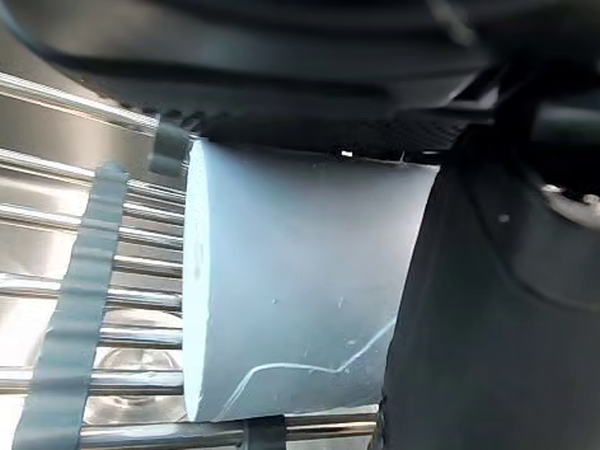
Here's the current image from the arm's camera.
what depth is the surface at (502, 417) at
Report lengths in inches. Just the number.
2.1
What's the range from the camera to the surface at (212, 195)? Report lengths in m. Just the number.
0.084
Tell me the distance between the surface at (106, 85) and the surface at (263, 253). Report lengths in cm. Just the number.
4.0
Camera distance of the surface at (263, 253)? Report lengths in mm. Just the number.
82
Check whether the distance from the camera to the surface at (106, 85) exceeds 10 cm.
nope
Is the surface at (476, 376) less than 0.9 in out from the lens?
nope
